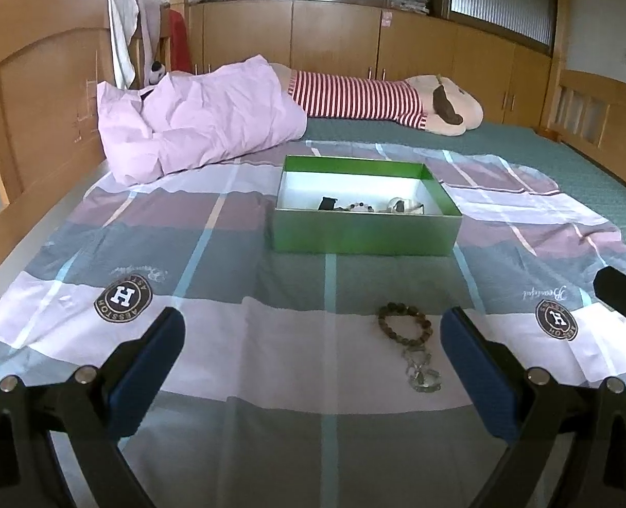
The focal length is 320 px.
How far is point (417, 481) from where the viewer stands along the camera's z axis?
21.2 cm

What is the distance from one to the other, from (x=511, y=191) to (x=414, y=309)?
53.7cm

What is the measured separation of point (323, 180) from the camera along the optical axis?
59.4cm

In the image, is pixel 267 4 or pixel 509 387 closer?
pixel 509 387

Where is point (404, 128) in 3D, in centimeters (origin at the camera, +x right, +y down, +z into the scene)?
(33.7, -45.1, 105.0)

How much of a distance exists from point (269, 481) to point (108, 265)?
14.33 inches

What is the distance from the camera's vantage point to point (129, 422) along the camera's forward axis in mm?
68

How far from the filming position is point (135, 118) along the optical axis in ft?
1.90

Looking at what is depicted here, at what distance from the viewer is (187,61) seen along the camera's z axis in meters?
1.05

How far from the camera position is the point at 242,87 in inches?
29.03

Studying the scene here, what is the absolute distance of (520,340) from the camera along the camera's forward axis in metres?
0.33

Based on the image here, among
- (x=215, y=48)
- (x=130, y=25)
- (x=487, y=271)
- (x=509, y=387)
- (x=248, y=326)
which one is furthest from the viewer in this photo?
(x=215, y=48)

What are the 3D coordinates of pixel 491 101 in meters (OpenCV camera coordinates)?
(0.926, -0.754, 1.291)

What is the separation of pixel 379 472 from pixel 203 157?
0.66 metres

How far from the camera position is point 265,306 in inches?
14.65

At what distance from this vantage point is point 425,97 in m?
1.04

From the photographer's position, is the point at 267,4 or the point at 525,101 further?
the point at 525,101

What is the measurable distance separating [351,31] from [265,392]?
1352 millimetres

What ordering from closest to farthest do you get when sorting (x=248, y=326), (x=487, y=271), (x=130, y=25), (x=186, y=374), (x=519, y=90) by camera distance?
(x=186, y=374)
(x=248, y=326)
(x=487, y=271)
(x=130, y=25)
(x=519, y=90)

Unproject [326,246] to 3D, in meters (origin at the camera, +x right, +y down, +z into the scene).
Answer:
(0.019, -0.011, 0.450)

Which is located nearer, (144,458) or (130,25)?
(144,458)

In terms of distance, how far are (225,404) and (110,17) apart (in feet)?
2.76

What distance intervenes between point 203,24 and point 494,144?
4.218 feet
